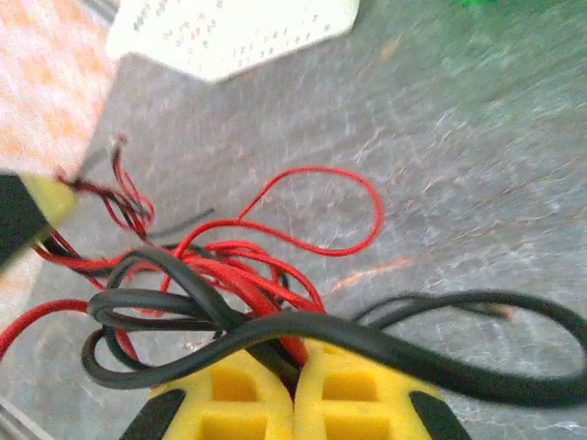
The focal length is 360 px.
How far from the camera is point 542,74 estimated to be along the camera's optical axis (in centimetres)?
19.8

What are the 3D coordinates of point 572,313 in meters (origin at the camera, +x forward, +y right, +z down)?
(0.151, 0.117, 0.041)

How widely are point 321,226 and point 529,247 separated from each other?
125 millimetres

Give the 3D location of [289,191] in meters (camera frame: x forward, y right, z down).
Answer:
(0.284, -0.006, -0.020)

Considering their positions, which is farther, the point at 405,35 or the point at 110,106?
the point at 110,106

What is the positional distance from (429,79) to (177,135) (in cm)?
29.8

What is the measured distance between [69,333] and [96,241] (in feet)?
0.37

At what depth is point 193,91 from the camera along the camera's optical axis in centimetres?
44.3

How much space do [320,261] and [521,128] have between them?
14.1 centimetres

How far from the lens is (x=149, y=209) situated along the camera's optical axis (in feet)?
1.32

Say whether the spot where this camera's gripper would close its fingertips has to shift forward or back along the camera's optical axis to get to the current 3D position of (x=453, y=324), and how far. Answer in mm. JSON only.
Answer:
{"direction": "forward", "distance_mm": 88}

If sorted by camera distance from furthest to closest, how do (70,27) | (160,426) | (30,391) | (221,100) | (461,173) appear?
(70,27) → (30,391) → (221,100) → (461,173) → (160,426)

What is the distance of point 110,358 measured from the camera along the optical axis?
0.35 meters

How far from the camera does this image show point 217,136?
14.70 inches

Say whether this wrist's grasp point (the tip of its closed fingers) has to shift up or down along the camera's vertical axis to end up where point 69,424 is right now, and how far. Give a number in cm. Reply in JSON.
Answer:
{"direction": "down", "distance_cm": 17.0}

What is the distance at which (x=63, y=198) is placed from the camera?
224 mm

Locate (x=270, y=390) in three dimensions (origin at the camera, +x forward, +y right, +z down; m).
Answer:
(0.066, -0.005, 0.032)

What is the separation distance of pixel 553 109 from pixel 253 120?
0.787 feet

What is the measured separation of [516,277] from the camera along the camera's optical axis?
0.565ft

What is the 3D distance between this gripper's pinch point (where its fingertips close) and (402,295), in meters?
0.12

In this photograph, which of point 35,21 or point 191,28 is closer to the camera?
point 191,28

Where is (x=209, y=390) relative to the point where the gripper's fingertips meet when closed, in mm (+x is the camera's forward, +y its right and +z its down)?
(-29, -16, -4)

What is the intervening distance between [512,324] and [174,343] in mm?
251

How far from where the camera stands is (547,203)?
0.575 ft

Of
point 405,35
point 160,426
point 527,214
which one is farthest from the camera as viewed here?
point 405,35

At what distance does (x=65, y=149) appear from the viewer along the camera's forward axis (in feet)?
2.13
